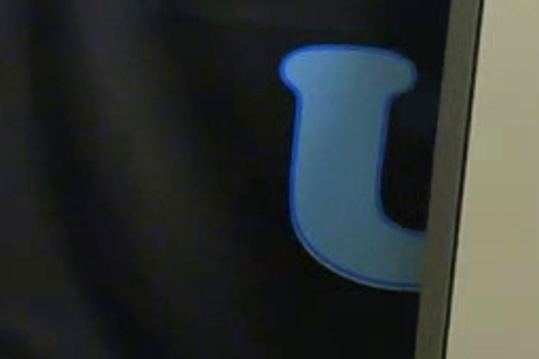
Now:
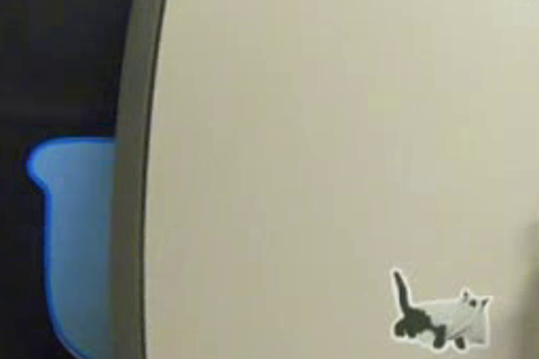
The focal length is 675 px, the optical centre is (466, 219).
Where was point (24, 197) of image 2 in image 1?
[275, 99]
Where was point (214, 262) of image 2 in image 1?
out of view
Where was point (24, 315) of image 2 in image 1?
[263, 213]
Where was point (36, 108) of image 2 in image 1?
[291, 17]
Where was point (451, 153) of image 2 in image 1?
out of view
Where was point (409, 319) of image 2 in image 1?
out of view
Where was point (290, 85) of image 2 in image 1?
out of view
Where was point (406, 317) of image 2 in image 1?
out of view
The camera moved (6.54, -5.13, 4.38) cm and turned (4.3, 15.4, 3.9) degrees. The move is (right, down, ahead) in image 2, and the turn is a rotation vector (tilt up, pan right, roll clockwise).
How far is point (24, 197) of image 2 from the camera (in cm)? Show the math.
Match in image 1: (275, 99)
Lens distortion: too large to triangulate
Estimated depth ≈ 64.3 cm
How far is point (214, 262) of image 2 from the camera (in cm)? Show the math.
Match in image 1: out of view, so can't triangulate
Estimated depth ≈ 32.0 cm
